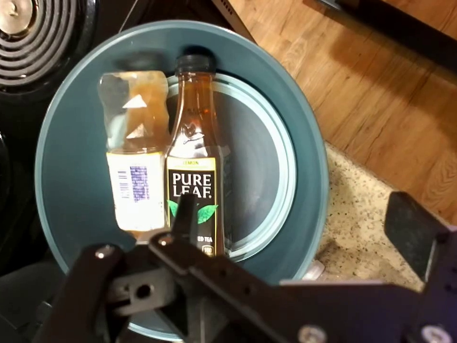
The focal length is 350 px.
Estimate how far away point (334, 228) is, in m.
0.41
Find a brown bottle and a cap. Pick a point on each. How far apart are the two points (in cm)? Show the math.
Brown bottle: at (197, 165), depth ~ 34.0 cm
Cap: at (193, 63), depth ~ 33.9 cm
Offset across the image ~ 9.9 cm
Depth offset = 34.0 - 33.9 = 0.1 cm
Straight-line distance = sqrt(offset across the image**2 + depth offset**2) = sqrt(9.9**2 + 0.1**2) = 9.9 cm
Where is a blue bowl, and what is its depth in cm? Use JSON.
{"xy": [144, 48], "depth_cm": 34.3}
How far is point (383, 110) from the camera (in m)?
1.16
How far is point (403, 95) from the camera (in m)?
1.14
